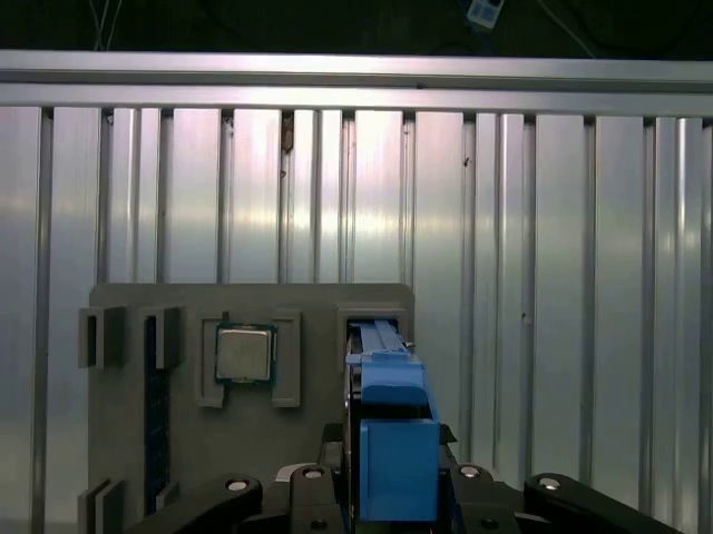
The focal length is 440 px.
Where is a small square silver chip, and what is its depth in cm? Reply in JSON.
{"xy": [243, 358], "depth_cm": 26.6}
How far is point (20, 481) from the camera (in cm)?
28.5
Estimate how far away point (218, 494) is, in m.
0.102
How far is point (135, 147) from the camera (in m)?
0.291
